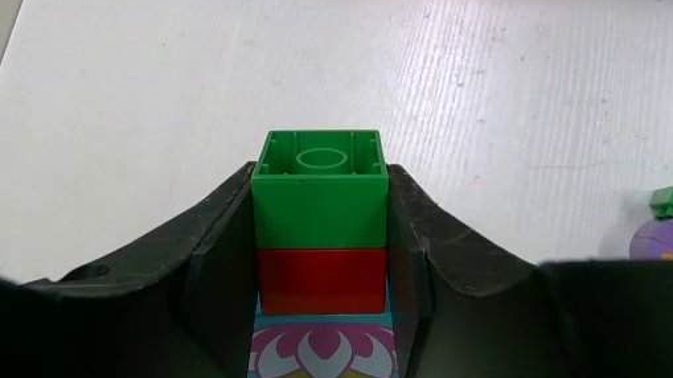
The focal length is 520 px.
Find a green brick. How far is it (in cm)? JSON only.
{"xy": [319, 184], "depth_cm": 12.1}
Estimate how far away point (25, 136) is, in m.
0.39
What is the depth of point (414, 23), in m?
0.33
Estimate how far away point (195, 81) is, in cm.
35.9
